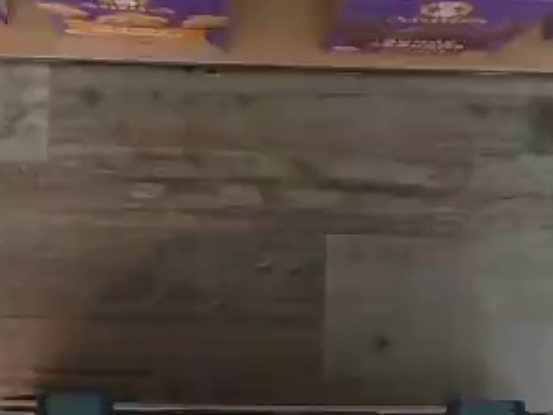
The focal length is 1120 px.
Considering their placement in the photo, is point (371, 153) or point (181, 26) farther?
point (371, 153)

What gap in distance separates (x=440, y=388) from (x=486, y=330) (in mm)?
66

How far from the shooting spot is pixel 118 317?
100.4 cm

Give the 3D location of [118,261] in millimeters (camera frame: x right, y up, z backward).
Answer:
(-143, -49, -1006)

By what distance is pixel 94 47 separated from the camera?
37.11 inches

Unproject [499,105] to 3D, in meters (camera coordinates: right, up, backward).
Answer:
(0.198, 0.090, -1.022)

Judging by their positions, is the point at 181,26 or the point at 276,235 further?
the point at 276,235

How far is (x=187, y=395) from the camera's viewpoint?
1.003 m

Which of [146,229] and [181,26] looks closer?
[181,26]

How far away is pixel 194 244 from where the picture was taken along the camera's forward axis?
100.8cm

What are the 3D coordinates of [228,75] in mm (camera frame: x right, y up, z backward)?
(-44, 119, -1016)

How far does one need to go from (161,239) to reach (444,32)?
319 mm

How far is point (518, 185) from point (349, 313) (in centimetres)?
18.8

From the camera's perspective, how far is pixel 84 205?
1.007 meters

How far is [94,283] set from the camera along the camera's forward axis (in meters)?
1.005

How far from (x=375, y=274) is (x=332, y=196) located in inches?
3.15

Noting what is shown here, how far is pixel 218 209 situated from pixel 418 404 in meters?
0.250

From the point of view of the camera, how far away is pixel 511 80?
1023 millimetres

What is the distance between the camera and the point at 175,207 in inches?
39.74

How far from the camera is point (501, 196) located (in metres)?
1.019

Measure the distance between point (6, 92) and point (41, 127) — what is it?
4.5 centimetres
